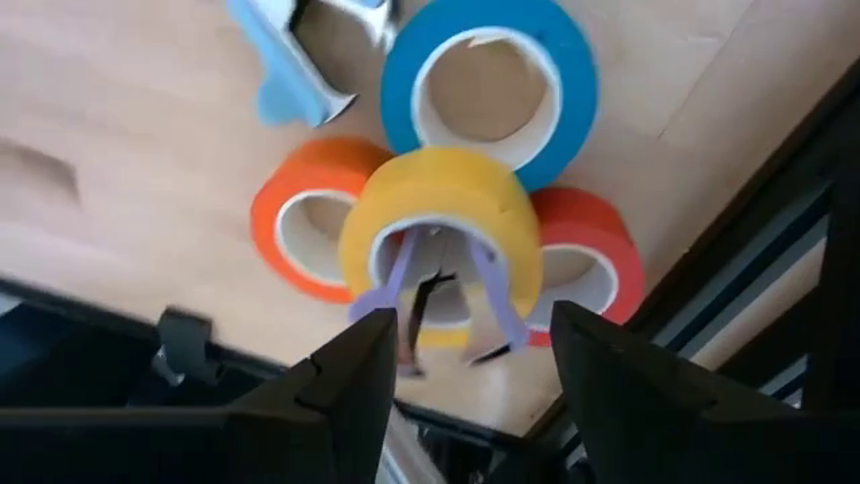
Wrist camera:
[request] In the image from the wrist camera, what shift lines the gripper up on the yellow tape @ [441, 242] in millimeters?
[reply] Left: 8 mm; up: 12 mm.
